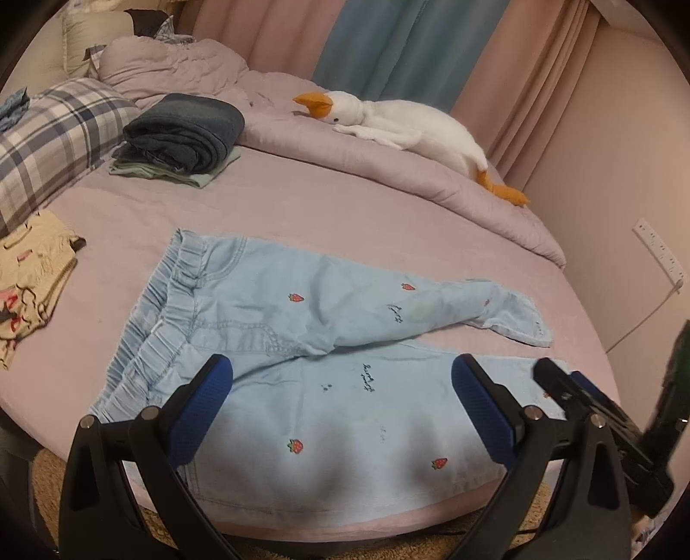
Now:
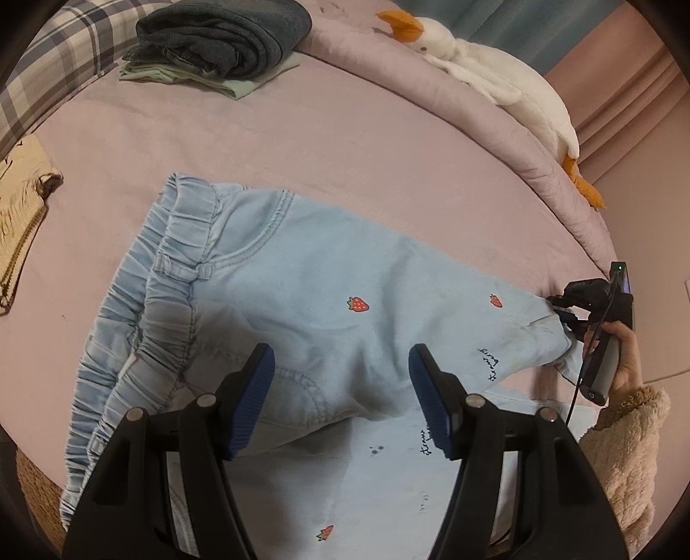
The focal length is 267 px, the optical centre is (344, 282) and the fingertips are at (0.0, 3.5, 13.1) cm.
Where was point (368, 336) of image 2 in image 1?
[304, 313]
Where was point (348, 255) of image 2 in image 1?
[285, 270]
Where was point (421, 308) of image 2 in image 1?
[337, 293]
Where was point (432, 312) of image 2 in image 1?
[346, 295]
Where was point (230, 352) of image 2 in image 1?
[218, 325]
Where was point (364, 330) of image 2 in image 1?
[301, 311]
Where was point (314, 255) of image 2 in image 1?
[263, 271]
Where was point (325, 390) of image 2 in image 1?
[278, 345]
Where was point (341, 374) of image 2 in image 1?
[288, 336]
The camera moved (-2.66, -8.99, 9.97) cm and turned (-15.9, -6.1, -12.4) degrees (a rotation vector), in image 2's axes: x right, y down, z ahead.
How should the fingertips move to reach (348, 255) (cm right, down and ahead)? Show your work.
Same point in image 1: (285, 270)
Lens distortion: small
With the camera's turn undone = (285, 270) rotated by (15.9, 6.1, 12.4) degrees = (324, 184)
Shift in y = 184 - 255 = -71 px
Pixels from centre = 184 - 282 = -98 px
Depth = (focal length * move down - pixels from centre * move ahead) / shift = (267 * (-8.99) - (-98) * 9.97) / (-71) = (-2400.33 - (-977.06)) / (-71) = -1423.27 / (-71) = 20.0 cm
Right of the camera = (x - centre x) * depth / focal length = (348 - 344) * 20.0 / 267 = 0.3 cm
Down from the camera = (y - centre y) * depth / focal length = (255 - 282) * 20.0 / 267 = -2.0 cm
From the fingertips = (right, down, depth) - fingertips = (0.3, -2.0, 20.0) - (0.0, 3.5, 13.1) = (0.3, -5.5, 6.9) cm
Would closing now pinch that exact spot? no
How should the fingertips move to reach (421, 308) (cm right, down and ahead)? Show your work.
Same point in image 1: (337, 293)
Lens distortion: small
With the camera's turn undone = (337, 293) rotated by (15.9, 6.1, 12.4) degrees = (372, 219)
Shift in y = 219 - 308 = -89 px
Pixels from centre = 219 - 282 = -63 px
Depth = (focal length * move down - pixels from centre * move ahead) / shift = (267 * (-8.99) - (-63) * 9.97) / (-89) = (-2400.33 - (-628.11)) / (-89) = -1772.22 / (-89) = 19.9 cm
Right of the camera ~ 5.9 cm
Down from the camera ~ 2.0 cm
From the fingertips = (right, down, depth) - fingertips = (5.9, 2.0, 19.9) - (0.0, 3.5, 13.1) = (5.9, -1.5, 6.8) cm
Would closing now pinch that exact spot? no
